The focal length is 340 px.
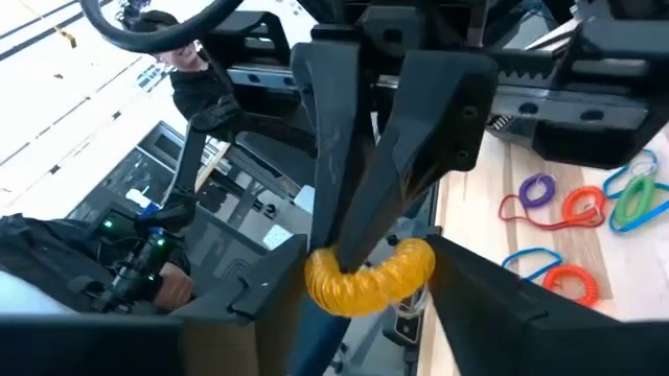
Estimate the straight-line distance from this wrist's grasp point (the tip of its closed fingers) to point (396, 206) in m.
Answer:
0.017

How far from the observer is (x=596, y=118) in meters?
0.117

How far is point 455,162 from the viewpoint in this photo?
14.1 centimetres

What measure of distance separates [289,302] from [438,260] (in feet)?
0.137

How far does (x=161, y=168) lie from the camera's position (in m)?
3.930

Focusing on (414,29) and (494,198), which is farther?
(494,198)

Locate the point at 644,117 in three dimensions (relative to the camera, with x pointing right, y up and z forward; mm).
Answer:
(102, 24, 111)

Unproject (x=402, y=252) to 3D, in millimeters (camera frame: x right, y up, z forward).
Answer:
(19, -17, 94)

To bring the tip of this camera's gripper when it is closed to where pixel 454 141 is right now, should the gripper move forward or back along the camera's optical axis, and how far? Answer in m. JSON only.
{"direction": "forward", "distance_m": 0.021}

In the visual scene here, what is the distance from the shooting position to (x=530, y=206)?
46.9 centimetres

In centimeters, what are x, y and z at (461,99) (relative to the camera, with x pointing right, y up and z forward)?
(4.2, 3.0, 11.3)

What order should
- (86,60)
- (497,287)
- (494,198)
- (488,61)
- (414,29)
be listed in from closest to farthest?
1. (497,287)
2. (488,61)
3. (414,29)
4. (494,198)
5. (86,60)

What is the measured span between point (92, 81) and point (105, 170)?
3.098 ft

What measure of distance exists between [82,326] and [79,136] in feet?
14.440

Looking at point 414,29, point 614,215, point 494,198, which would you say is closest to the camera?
point 414,29

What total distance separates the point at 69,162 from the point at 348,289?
434.2 cm

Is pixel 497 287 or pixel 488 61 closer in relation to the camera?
pixel 497 287

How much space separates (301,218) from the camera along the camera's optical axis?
328.5 centimetres

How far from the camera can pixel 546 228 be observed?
0.433 m

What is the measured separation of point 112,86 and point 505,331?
179.05 inches

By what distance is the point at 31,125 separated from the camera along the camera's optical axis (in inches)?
128.45

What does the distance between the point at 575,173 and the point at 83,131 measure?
14.148 ft

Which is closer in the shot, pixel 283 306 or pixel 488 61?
pixel 283 306

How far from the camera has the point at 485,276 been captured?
73 mm

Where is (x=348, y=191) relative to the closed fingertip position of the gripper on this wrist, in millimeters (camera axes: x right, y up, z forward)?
(-6, 18, 6)

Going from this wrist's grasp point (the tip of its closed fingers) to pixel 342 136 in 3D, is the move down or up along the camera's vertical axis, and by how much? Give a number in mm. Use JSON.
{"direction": "up", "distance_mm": 37}

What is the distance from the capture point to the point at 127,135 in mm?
3765
